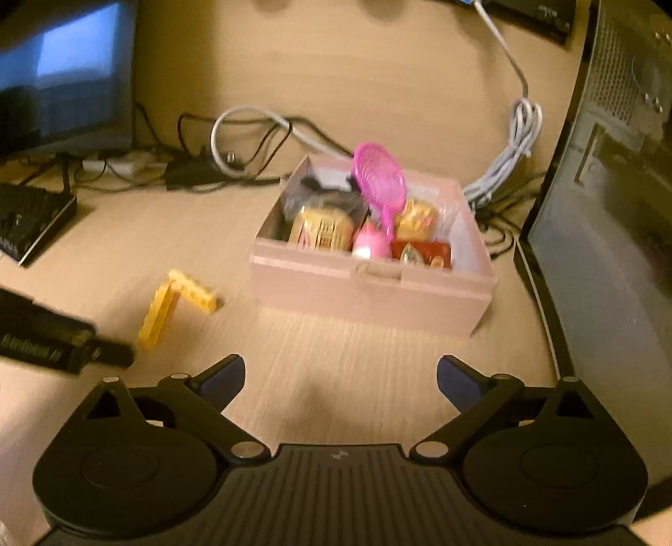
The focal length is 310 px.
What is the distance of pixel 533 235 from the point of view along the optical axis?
0.34 metres

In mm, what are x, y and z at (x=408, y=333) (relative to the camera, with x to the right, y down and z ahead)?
(56, 48, 273)

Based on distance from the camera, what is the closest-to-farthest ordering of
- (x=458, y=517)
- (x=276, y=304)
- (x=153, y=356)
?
(x=458, y=517) < (x=153, y=356) < (x=276, y=304)

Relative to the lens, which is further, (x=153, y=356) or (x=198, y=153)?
(x=198, y=153)

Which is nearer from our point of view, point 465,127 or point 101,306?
point 101,306

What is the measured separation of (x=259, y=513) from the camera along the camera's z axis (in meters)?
0.04

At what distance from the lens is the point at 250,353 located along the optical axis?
0.783 feet

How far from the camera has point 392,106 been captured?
374 mm

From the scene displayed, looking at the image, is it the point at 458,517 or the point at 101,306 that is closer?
the point at 458,517

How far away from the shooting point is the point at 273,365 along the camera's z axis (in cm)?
23.4

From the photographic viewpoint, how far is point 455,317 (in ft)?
0.83

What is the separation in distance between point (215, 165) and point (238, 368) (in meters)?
0.40

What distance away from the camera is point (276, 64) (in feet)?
1.17

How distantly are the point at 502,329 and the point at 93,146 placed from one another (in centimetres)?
58.5

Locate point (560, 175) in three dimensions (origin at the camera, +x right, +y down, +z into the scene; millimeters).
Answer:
(252, -122, 288)

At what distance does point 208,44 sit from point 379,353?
47.9cm

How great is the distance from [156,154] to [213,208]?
23.0 cm

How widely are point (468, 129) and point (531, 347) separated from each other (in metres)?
0.29

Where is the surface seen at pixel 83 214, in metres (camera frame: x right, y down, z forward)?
(-0.407, -0.101, 0.354)

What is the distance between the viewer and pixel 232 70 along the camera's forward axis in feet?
1.20

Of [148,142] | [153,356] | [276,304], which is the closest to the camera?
[153,356]

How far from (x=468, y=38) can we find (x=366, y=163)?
0.23 meters

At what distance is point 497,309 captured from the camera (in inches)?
12.10
